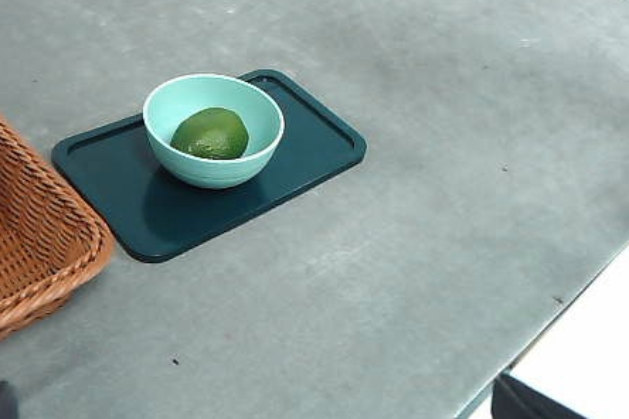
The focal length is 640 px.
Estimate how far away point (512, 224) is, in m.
0.59
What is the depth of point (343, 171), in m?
0.61
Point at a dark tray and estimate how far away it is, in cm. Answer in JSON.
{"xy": [308, 145], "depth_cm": 62.4}
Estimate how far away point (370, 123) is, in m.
0.67
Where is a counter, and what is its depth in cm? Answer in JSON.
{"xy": [390, 312], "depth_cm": 50.4}
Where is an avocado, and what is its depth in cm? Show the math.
Location: (211, 133)
Opposite edges: (174, 133), (247, 133)
Size in pixels = 247 - 174 = 73 px
Physical size ≈ 6.3 cm
Distance = focal length × physical size / size in pixels = 640 × 6.3 / 73 = 55.2 cm
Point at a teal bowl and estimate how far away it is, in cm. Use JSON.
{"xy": [165, 142], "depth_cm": 56.6}
